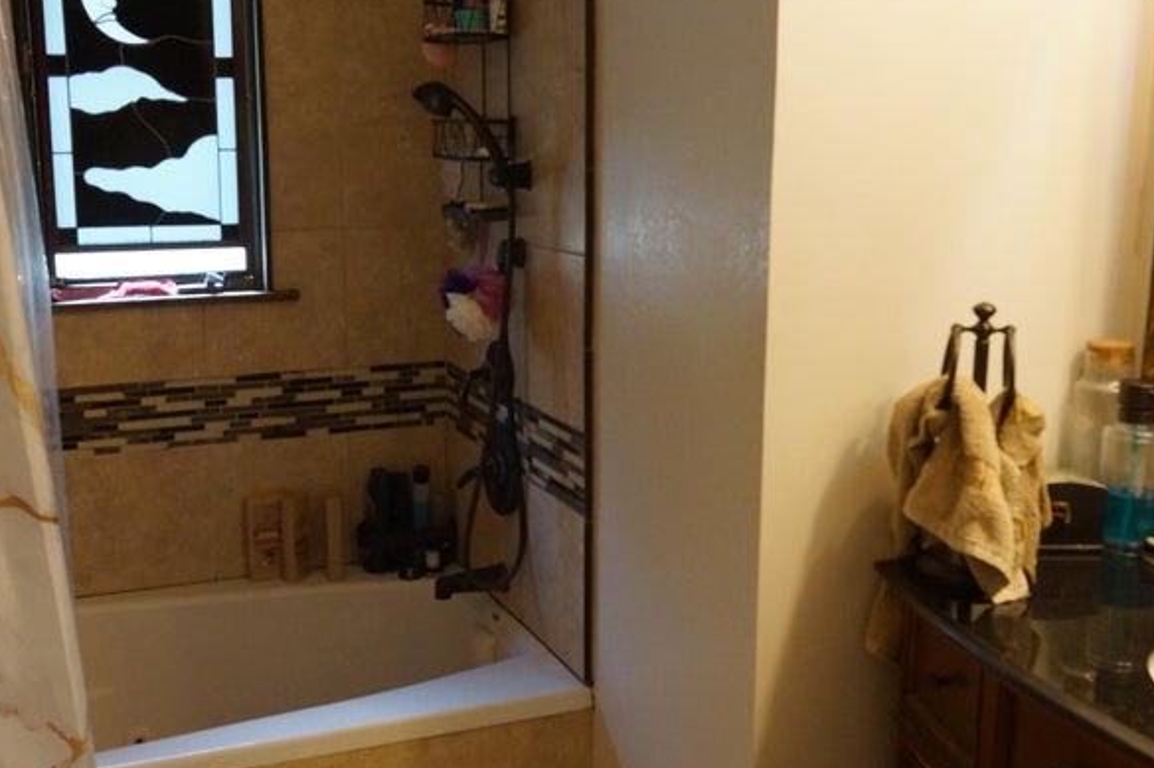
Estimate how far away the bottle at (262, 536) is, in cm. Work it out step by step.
Edges: (263, 493), (264, 580)
Real size: about 20.4 cm
Size in pixels = sqrt((264 - 263)^2 + (580 - 493)^2) = 87 px
Focal length: about 1260 px
Depth = focal length * real size / size in pixels = 1260 * 20.4 / 87 = 295.4 cm
